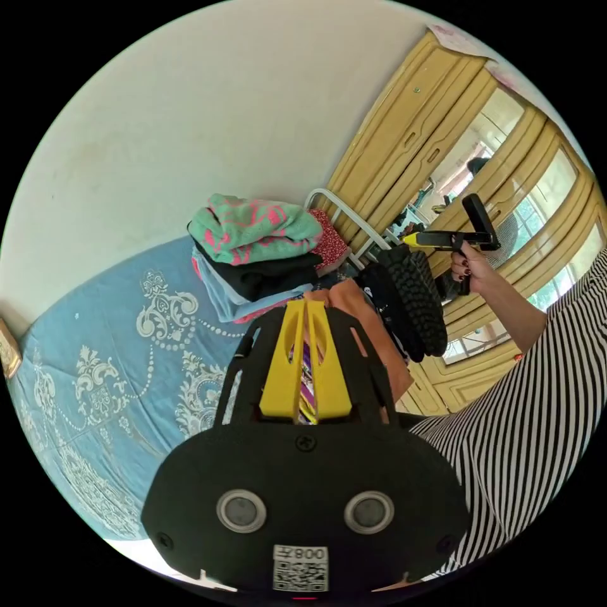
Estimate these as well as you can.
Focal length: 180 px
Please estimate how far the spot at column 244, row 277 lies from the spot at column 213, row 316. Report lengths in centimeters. 37.8 centimeters
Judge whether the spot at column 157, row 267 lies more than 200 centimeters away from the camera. Nope
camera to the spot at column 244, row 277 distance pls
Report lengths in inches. 22.0 inches
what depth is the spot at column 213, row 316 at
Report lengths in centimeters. 80.4 centimeters
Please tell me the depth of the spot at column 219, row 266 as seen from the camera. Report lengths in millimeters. 572 millimeters
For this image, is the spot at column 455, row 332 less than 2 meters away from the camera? Yep
